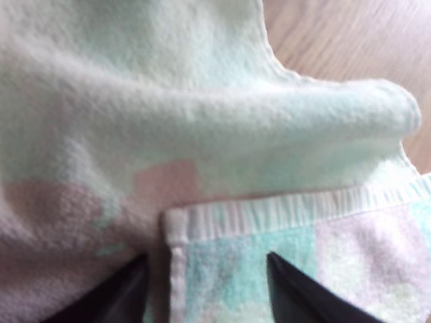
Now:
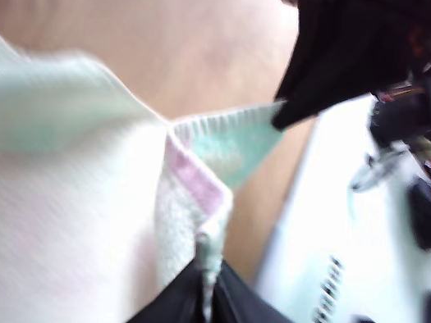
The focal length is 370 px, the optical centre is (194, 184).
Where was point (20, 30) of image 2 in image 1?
[288, 30]
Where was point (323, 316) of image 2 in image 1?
out of view
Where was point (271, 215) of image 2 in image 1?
out of view
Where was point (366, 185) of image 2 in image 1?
out of view
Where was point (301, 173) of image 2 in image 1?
out of view
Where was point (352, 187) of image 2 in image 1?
out of view
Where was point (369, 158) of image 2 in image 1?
out of view
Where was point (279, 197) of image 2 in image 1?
out of view
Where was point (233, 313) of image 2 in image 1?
on the gripper
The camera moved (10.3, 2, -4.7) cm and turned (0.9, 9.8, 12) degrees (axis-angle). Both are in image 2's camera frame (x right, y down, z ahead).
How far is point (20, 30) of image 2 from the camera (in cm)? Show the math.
In image 1: (288, 30)
Lens distortion: small
With the camera's turn undone = (288, 30) rotated by (-0.9, -9.8, -12) degrees = (191, 31)
Shift in x = 191 - 20 = 171 px
Pixels from centre = 191 - 194 = -3 px
Depth = (focal length · move right - pixels from centre · move ahead) / shift = (370 · 10.3 - (-3) · (-4.7)) / 171 = (3811 - 14.1) / 171 = 3796.9 / 171 = 22.2 cm
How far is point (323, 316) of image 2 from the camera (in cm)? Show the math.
In image 1: out of view, so can't triangulate
Depth ≈ 37.2 cm
